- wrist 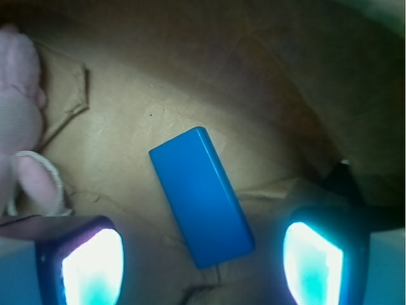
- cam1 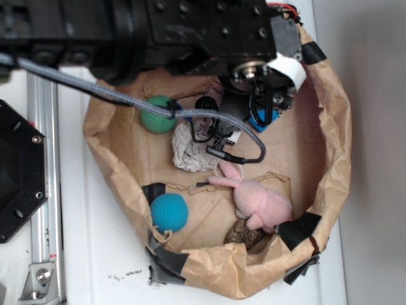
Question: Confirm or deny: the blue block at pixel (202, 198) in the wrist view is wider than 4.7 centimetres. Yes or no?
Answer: No

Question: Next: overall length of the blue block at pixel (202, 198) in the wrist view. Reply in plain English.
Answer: The true length of the blue block at pixel (202, 198) in the wrist view, not its pixel size, is 6.3 centimetres.

